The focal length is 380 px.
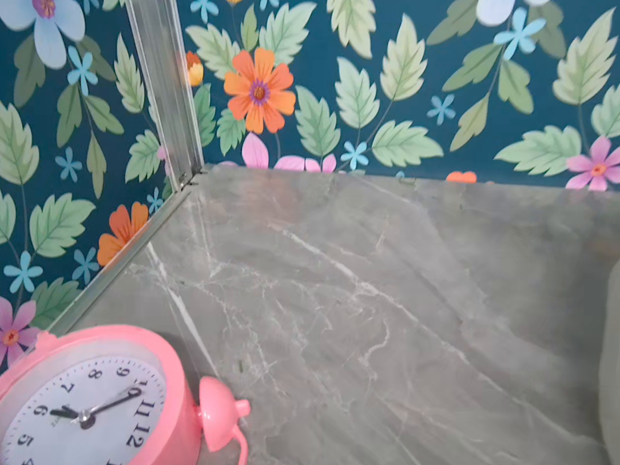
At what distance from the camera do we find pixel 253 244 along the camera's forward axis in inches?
14.20

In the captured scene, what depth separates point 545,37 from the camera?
394 millimetres

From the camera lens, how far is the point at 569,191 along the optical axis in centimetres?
42.6

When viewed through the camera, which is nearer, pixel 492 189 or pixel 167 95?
pixel 492 189

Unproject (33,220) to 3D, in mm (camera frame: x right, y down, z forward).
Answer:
(-236, -9, 317)

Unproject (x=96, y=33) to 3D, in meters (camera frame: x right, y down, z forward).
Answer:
(-0.205, -0.176, 0.378)

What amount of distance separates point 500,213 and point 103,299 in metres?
0.374

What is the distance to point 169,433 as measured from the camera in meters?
0.167

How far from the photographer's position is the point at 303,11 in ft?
1.407

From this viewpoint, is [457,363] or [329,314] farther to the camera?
[329,314]

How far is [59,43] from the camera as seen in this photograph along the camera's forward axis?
0.338 meters

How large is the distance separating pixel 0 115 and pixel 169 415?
0.859 ft

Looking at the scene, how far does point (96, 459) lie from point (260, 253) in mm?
207

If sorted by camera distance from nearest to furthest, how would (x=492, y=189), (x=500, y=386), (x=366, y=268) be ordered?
(x=500, y=386)
(x=366, y=268)
(x=492, y=189)

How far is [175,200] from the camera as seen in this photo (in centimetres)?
43.7

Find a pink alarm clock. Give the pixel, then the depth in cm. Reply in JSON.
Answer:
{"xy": [74, 430], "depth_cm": 17.8}

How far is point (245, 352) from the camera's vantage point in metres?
0.255

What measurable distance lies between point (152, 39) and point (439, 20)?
0.304m
